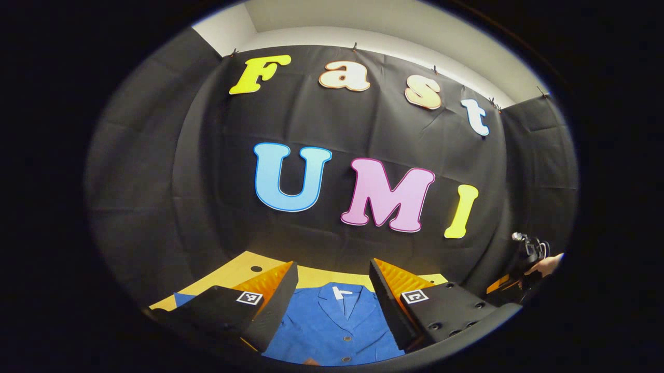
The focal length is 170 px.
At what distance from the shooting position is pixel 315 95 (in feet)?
2.012

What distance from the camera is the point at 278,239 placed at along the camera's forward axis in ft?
2.327

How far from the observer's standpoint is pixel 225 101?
0.626 meters

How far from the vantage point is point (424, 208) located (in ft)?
2.109

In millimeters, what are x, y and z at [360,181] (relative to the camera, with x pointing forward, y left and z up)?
(643, -111, 41)

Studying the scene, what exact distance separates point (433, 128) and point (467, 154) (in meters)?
0.245

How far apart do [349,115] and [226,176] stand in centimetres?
63.4

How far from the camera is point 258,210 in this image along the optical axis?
2.268ft

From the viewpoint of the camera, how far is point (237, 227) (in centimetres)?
71.2

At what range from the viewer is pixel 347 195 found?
2.168 feet

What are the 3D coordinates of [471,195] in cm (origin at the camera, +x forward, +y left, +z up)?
(62.5, -71.6, -2.5)

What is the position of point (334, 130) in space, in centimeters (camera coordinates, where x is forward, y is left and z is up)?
(63.0, -1.0, 27.5)

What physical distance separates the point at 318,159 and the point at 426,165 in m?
0.455

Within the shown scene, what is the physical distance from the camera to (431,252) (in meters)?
0.674

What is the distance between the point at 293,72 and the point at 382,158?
2.107 feet

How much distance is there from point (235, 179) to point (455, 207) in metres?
1.055

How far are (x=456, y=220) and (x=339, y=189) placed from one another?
0.611 metres

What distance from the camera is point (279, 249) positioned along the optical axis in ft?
2.350
